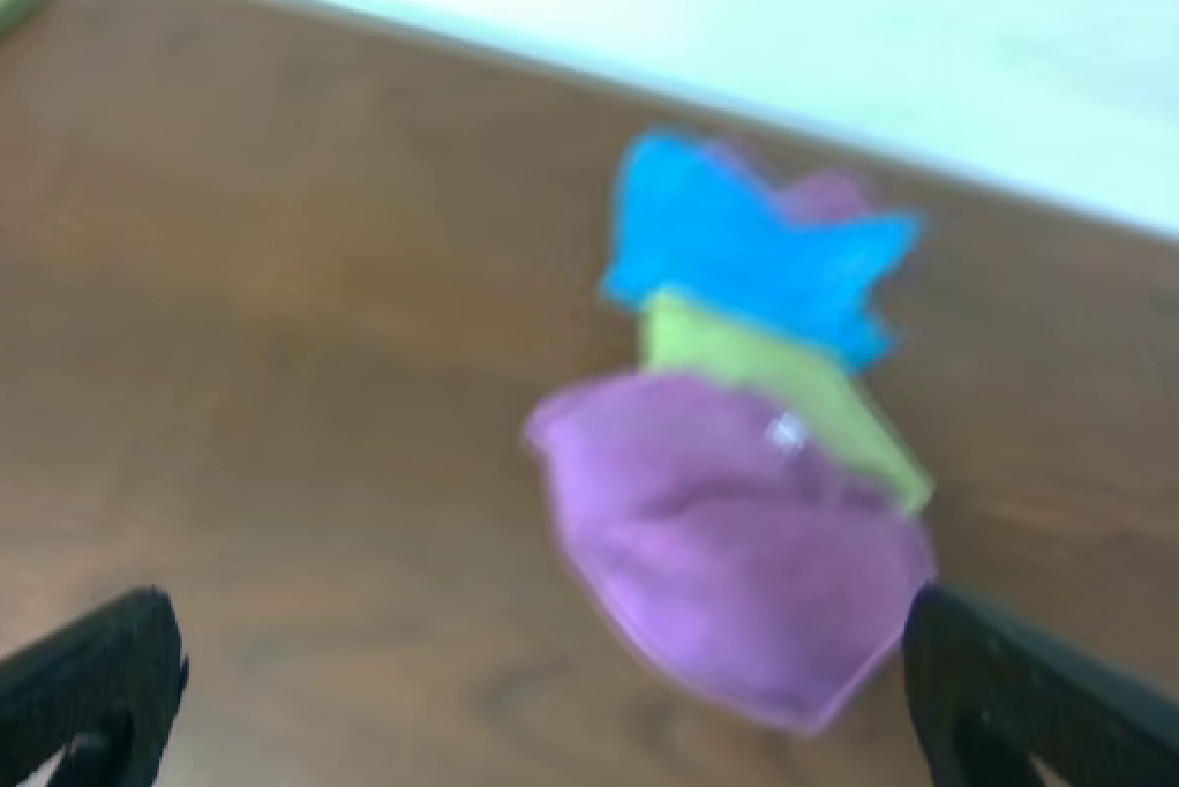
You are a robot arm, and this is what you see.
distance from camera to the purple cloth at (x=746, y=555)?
roughly 45.9 cm
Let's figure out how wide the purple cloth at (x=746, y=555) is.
roughly 17.7 cm
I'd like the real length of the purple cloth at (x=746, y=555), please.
roughly 25.6 cm
